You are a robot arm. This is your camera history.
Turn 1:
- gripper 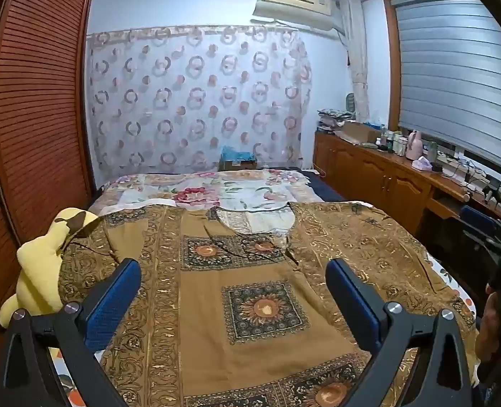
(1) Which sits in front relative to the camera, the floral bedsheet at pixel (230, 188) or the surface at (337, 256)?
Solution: It's the surface at (337, 256).
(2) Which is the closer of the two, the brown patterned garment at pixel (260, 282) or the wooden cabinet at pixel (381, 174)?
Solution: The brown patterned garment is in front.
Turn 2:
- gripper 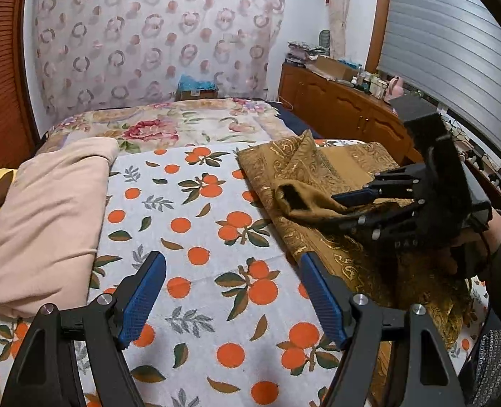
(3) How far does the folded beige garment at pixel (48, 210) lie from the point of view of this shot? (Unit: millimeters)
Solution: 156 mm.
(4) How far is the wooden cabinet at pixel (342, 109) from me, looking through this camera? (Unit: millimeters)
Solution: It's 1450 mm away.
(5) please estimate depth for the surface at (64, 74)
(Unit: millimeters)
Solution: Maybe 1106 mm.
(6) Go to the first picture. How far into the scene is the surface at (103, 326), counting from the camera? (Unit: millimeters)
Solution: I'd say 60 mm.
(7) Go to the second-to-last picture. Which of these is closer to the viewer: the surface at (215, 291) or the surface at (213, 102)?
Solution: Looks like the surface at (215, 291).
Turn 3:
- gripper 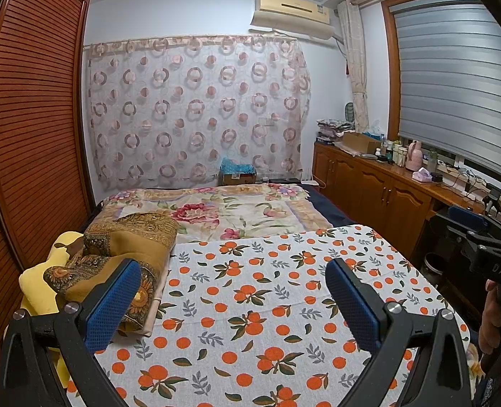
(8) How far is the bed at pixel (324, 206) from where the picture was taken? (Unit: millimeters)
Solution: It's 1326 mm away.
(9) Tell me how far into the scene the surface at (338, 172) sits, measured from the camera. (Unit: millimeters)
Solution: About 1973 mm from the camera.
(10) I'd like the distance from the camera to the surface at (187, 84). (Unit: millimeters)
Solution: Depth: 1775 mm.
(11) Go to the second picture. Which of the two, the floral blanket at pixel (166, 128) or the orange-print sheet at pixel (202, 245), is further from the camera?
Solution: The floral blanket is further away.
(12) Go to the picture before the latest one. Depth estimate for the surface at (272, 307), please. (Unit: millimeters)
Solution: Roughly 172 mm from the viewpoint.
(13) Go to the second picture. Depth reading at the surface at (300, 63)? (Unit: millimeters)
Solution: Maybe 1746 mm.
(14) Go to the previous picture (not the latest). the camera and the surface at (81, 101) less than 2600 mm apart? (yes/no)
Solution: yes
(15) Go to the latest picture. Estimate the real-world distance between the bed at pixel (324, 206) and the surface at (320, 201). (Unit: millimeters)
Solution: Roughly 80 mm.
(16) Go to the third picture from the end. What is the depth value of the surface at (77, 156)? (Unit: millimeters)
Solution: 924 mm.
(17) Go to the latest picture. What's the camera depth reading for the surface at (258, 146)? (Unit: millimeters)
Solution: Approximately 2170 mm.
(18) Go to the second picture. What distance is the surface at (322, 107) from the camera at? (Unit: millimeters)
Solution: Roughly 1630 mm.
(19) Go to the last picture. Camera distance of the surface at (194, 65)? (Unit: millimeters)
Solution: Roughly 1711 mm from the viewpoint.
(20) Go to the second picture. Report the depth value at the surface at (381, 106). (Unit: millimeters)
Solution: Maybe 1184 mm.
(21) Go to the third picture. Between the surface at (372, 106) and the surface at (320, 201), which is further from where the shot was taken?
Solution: Farther: the surface at (372, 106)
